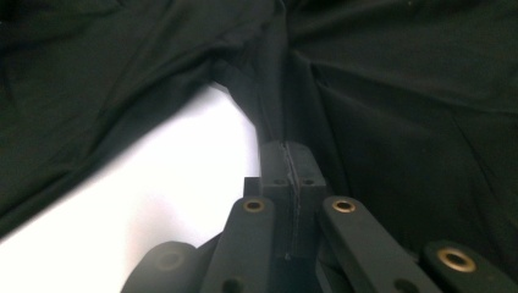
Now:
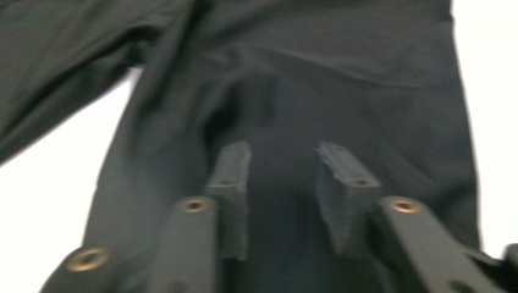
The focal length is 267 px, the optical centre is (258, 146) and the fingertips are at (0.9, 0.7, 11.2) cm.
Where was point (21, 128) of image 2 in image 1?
[106, 143]
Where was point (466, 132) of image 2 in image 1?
out of view
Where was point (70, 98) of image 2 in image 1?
[150, 115]
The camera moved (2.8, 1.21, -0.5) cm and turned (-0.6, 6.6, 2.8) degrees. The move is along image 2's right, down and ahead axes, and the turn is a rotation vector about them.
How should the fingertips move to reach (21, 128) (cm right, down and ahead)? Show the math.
Match in image 1: (106, 143)
Lens distortion: small
Corrected for the turn = (106, 143) rotated by (0.6, -6.6, -2.8) degrees = (62, 149)
Shift in x = 62 - 21 = 41 px
Pixels from centre = 62 - 258 = -196 px
Depth = (focal length × move right - pixels from centre × move ahead) / shift = (267 × 2.8 - (-196) × (-0.5)) / 41 = (747.6 - 98) / 41 = 649.6 / 41 = 15.8 cm
Right of the camera ≈ -14.2 cm
Down from the camera ≈ -1.0 cm
From the fingertips = (right, down, depth) - fingertips = (-14.2, -1.0, 15.8) - (0.9, 0.7, 11.2) = (-15.1, -1.7, 4.6) cm
Between the fingers? no
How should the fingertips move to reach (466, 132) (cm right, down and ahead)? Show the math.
Match in image 1: out of view, so can't triangulate
Depth ≈ 14.5 cm
Right of the camera = (x - centre x) × depth / focal length = (466 - 258) × 14.5 / 267 = 11.3 cm
Down from the camera = (y - centre y) × depth / focal length = (132 - 146) × 14.5 / 267 = -0.8 cm
From the fingertips = (right, down, depth) - fingertips = (11.3, -0.8, 14.5) - (0.9, 0.7, 11.2) = (10.4, -1.5, 3.3) cm
Between the fingers? no
